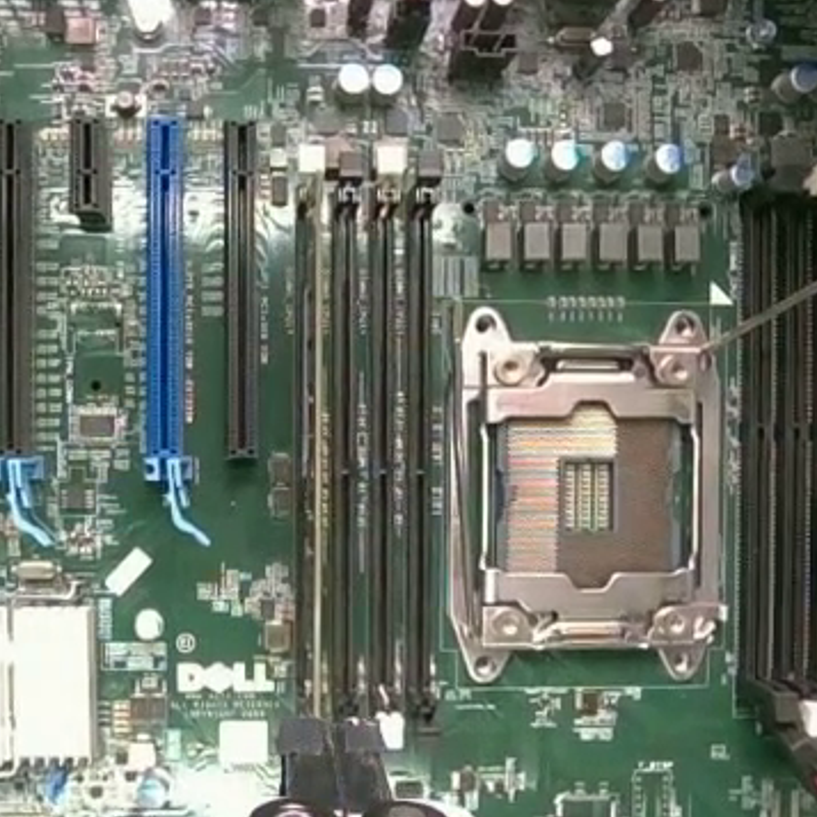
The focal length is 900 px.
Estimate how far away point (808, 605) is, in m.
0.25
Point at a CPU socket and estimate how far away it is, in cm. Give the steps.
Location: (587, 447)
Endpoints: (587, 344), (587, 648)
Apparent size = 648 - 344 = 304 px
Physical size ≈ 8.3 cm
Distance = focal length · physical size / apparent size = 900 · 8.3 / 304 = 24.6 cm
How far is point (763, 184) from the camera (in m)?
0.24
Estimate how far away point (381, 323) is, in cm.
24.6
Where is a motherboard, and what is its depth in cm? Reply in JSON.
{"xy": [316, 282], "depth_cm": 24.5}
